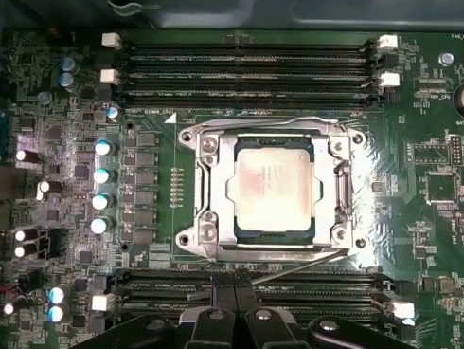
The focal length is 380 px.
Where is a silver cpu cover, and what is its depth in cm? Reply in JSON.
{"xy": [273, 176], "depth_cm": 19.7}
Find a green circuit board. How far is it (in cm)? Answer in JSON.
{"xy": [435, 166], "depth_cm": 20.4}
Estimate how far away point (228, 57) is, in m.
0.21
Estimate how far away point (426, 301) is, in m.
0.20
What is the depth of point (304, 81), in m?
0.21
